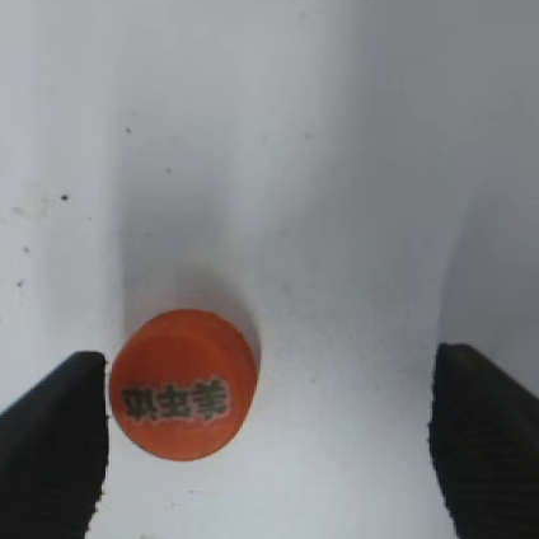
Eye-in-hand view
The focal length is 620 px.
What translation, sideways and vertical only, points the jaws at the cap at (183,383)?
0.017 m left, then 0.002 m up

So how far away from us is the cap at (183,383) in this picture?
0.122 m

